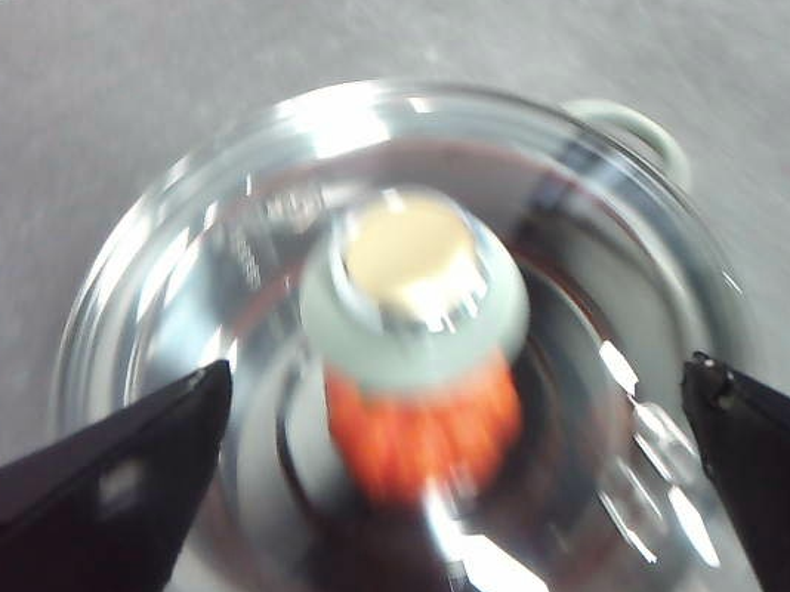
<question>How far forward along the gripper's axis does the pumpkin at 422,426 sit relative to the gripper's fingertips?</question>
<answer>104 mm.</answer>
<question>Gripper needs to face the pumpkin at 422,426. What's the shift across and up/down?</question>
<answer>15 mm to the left / 87 mm down.</answer>
